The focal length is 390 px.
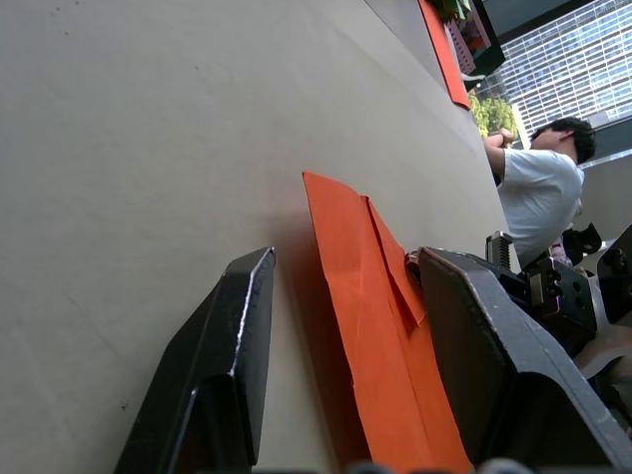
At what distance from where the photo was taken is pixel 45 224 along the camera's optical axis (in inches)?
3.13

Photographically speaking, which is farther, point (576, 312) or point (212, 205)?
point (576, 312)

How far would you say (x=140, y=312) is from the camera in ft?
0.291

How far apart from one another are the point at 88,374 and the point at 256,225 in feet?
0.219

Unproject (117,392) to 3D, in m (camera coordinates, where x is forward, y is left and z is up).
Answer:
(0.079, 0.040, -0.032)

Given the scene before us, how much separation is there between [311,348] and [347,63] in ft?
0.656

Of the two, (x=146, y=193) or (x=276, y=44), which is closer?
(x=146, y=193)

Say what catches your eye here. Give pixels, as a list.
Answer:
- person [541, 189]

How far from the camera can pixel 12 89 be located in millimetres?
84

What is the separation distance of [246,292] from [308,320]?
6.0cm

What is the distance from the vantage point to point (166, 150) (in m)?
0.111

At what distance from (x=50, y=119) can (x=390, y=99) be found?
0.264m

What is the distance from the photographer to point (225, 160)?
130mm

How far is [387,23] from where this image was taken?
0.369m

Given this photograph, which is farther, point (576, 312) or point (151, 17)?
point (576, 312)

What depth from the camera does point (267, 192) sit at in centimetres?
14.1

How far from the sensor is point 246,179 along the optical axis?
13.5 centimetres

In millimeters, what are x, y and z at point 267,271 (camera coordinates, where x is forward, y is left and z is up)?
(84, 10, -7)
